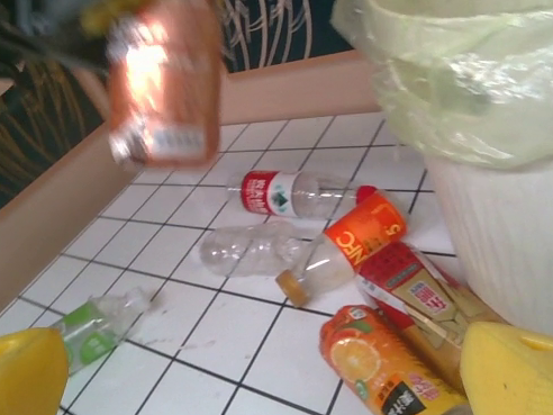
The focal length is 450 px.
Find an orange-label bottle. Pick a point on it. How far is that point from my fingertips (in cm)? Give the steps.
Where the fingertips would meet: pixel (262, 348), depth: about 9.3 cm
Orange-label bottle: pixel (379, 369), depth: about 33.8 cm
Forward = object depth - fingertip depth = 33.8 - 9.3 = 24.5 cm
Right of the fingertips: about 9.5 cm
Down from the fingertips: about 10.7 cm
Distance = sqrt(forward^2 + right^2 + down^2) = sqrt(24.5^2 + 9.5^2 + 10.7^2) = 28.4 cm
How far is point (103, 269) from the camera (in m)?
0.72
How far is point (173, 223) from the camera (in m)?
0.74
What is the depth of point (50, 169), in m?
0.89
